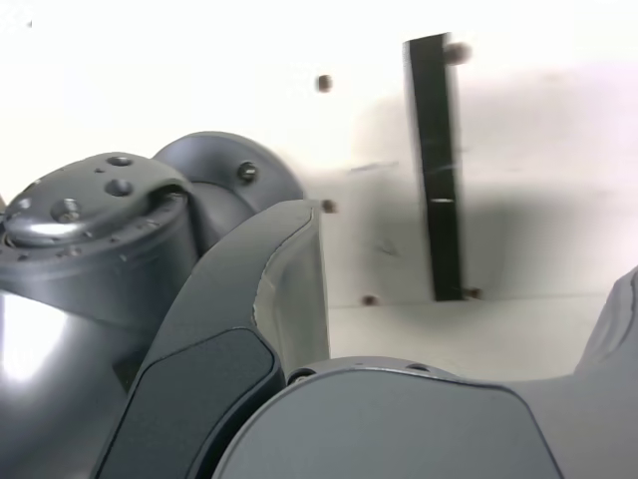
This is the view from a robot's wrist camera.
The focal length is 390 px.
Operator: Is the spot at [575, 63] more than 30 cm from where the picture was taken?
Robot: No
Operator: Say which is nearer to the lens: the spot at [259, 94] or the spot at [180, 357].
Robot: spot at [180, 357]
Operator: Can you measure the spot at [219, 125] to the spot at [73, 135], in cm? Leave out the unit.
Robot: 9.5
Operator: Is the spot at [246, 126] further away from the camera than the spot at [374, 294]?
Robot: No
Operator: If you stretched a string from the spot at [374, 294] straight to the spot at [180, 357], how long would it be, in cm? Leave out the unit.
Robot: 19.0
Operator: What's the depth of the spot at [73, 135] in this frame, in cm? Leave out the unit.
Robot: 23.2
Operator: what is distance of the spot at [219, 125] to the camera
Report lengths in cm. Leave out the unit.
Robot: 21.2
